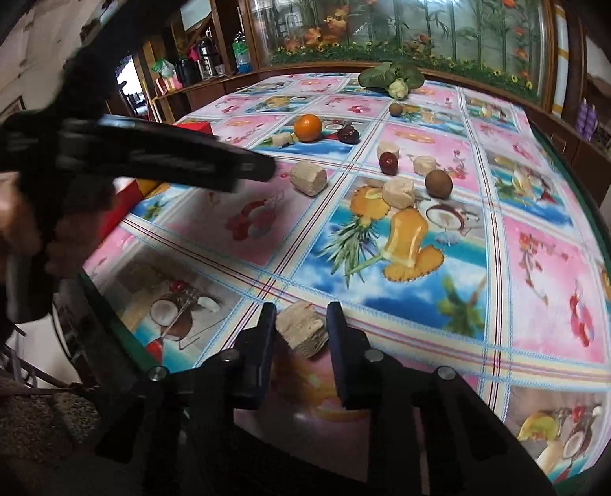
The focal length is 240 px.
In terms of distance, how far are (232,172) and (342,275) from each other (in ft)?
0.280

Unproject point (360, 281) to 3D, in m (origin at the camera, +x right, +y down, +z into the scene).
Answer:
(0.032, 0.019, 0.136)

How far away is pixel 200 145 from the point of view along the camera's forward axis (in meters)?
0.074

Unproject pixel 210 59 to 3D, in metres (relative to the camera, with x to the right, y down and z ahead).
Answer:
(-0.713, -1.445, 1.317)

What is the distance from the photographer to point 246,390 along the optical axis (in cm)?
6.5

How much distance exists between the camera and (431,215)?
6.57 inches

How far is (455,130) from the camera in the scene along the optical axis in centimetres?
27.6

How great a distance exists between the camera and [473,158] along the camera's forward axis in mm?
220

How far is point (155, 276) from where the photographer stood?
6.12 inches

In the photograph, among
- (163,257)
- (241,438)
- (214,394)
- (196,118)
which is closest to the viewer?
(214,394)

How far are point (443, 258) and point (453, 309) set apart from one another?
3.7cm

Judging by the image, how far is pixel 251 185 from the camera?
0.217 meters

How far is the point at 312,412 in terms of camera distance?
0.090 meters

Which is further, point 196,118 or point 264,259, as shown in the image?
point 196,118

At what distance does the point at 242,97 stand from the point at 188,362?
587 mm

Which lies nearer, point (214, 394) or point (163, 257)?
point (214, 394)

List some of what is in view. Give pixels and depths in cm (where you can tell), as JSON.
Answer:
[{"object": "table", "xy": [538, 290]}, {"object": "pale chunk", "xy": [302, 334], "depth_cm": 10.4}]

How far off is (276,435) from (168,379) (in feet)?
0.185
